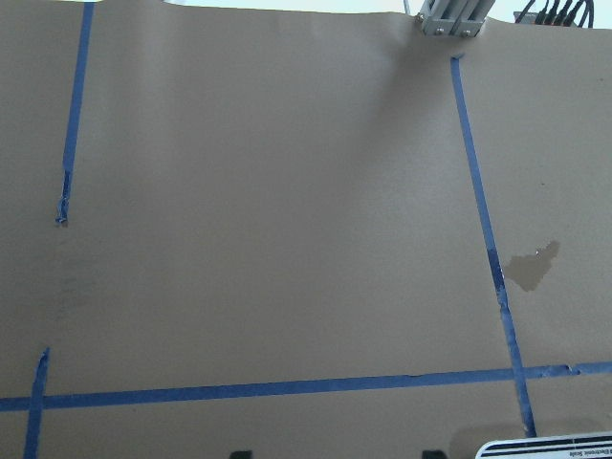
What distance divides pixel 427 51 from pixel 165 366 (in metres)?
0.43

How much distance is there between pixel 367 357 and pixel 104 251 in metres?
0.25

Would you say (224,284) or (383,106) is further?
(383,106)

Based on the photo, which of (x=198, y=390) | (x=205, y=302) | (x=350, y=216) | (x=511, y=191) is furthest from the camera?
(x=511, y=191)

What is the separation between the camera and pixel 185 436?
1.138ft

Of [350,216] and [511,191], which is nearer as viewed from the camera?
[350,216]

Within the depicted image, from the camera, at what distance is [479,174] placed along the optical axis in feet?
1.51

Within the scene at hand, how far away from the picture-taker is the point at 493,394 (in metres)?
0.39

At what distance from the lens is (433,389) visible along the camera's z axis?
1.254 ft

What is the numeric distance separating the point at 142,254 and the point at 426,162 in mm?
290

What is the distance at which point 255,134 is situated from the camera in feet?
1.46

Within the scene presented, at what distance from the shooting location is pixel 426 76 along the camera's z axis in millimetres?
494

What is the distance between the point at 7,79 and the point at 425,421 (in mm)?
499

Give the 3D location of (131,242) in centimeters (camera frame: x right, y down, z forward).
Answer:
(-15.4, 0.9, 39.2)

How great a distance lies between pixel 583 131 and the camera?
49.6cm

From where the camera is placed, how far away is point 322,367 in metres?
0.38

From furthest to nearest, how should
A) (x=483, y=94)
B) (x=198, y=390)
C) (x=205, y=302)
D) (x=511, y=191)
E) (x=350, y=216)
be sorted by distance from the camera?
(x=483, y=94) > (x=511, y=191) > (x=350, y=216) > (x=205, y=302) > (x=198, y=390)

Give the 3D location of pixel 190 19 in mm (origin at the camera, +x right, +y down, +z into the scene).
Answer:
(-125, -230, 480)

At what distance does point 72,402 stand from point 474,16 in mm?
543

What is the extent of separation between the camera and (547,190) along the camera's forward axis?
46.4cm

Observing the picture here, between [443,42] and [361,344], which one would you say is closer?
[361,344]

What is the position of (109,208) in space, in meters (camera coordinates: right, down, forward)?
(-0.177, -0.021, 0.400)

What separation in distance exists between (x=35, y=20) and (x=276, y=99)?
10.30 inches
